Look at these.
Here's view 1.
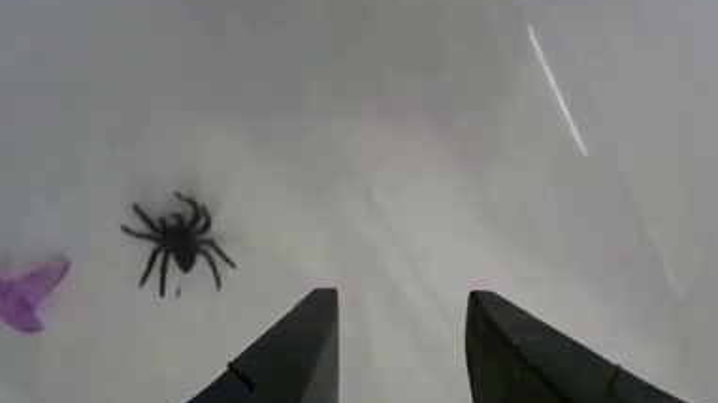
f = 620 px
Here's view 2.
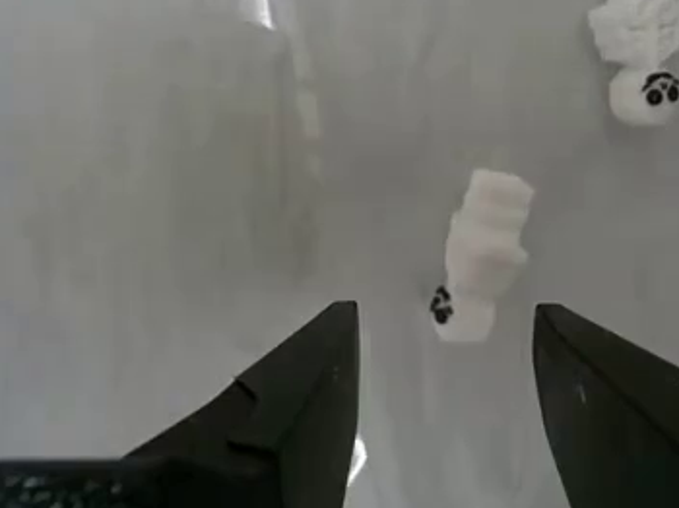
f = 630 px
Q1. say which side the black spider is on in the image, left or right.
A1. right

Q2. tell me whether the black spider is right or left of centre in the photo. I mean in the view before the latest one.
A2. left

